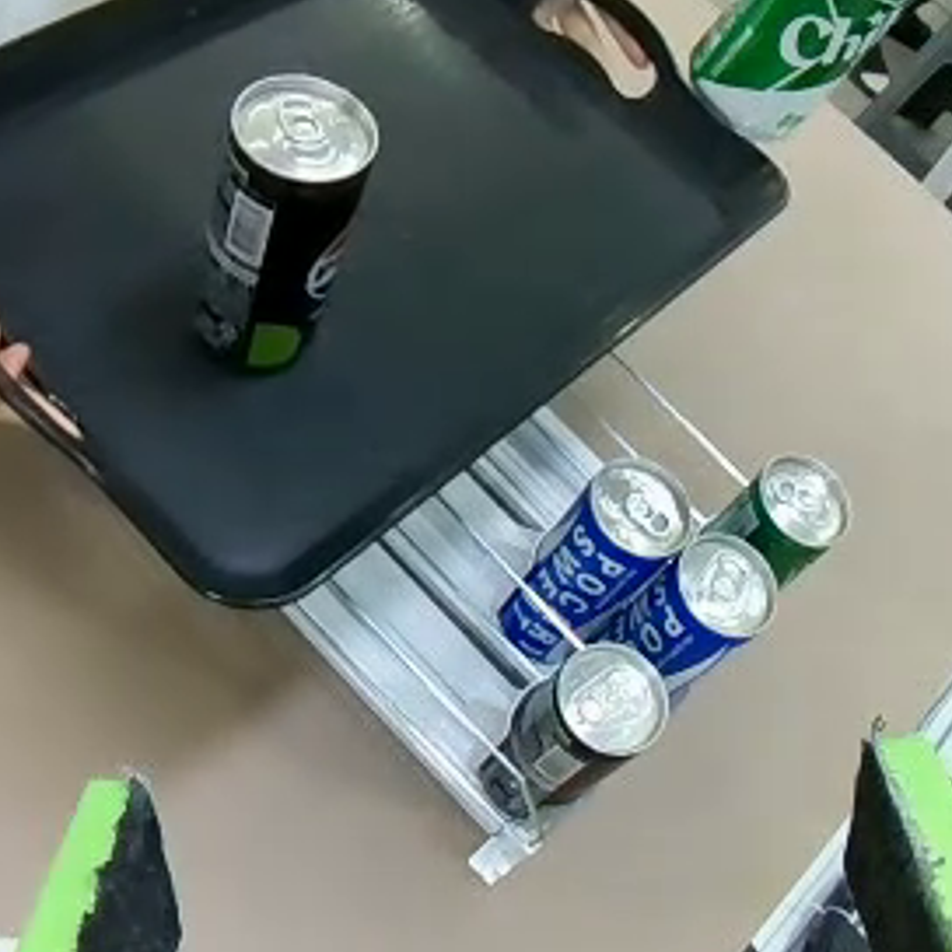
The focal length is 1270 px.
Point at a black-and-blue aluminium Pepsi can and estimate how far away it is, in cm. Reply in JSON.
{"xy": [705, 607], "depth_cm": 55.8}
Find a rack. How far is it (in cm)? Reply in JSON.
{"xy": [400, 624], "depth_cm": 66.1}
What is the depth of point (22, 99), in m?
0.581
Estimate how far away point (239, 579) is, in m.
0.484
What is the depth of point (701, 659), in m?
0.582
